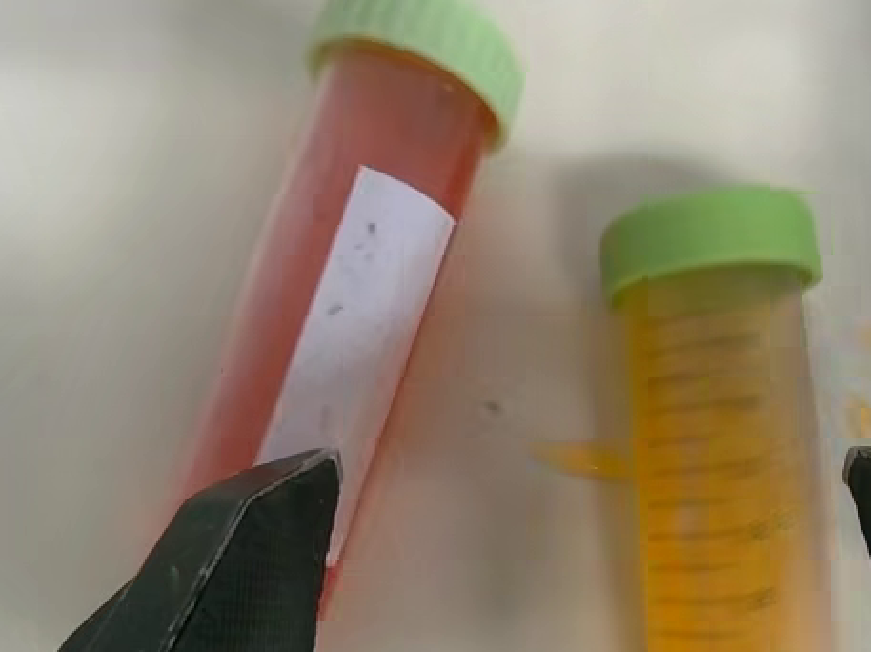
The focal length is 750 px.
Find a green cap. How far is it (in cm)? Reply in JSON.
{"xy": [401, 12], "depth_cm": 11.1}
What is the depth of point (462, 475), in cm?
13.0
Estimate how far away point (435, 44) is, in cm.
11.2
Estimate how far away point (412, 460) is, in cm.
12.9
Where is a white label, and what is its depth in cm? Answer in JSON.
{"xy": [380, 273], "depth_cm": 11.3}
